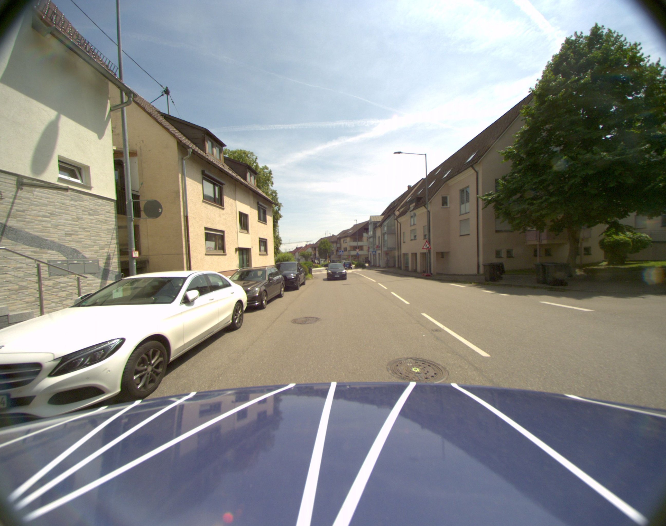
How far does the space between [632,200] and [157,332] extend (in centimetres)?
1858

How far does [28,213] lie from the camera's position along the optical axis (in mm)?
5053

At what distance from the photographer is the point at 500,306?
316 inches

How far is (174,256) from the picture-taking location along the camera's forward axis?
10301 mm

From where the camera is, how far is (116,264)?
7088 mm

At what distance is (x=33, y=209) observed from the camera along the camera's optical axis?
5.13 m

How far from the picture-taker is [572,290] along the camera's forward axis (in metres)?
10.2

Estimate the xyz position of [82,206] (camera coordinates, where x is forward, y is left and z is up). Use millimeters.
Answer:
(6170, 6655, 1546)

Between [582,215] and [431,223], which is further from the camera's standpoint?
[431,223]

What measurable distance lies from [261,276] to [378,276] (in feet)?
50.5

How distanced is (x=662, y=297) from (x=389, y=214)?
36.2m

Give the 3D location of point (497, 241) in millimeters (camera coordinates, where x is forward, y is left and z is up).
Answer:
(17950, -12535, 1861)

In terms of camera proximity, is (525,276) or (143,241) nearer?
(143,241)

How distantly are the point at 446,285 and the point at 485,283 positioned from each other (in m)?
2.04

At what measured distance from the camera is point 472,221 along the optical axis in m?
19.0

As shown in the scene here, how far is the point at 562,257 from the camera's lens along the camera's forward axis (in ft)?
59.8

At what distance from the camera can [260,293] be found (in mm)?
7937

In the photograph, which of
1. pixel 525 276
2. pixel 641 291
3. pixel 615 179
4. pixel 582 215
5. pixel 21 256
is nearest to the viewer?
pixel 21 256

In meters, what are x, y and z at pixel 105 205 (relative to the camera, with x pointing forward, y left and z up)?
(6.79, 6.65, 1.75)

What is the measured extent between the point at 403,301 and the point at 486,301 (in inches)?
123

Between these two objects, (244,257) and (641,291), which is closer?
(641,291)

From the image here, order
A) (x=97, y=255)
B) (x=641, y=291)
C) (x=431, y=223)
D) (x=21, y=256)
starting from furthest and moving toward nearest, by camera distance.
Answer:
(x=431, y=223) > (x=641, y=291) > (x=97, y=255) > (x=21, y=256)

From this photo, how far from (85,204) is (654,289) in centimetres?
1942
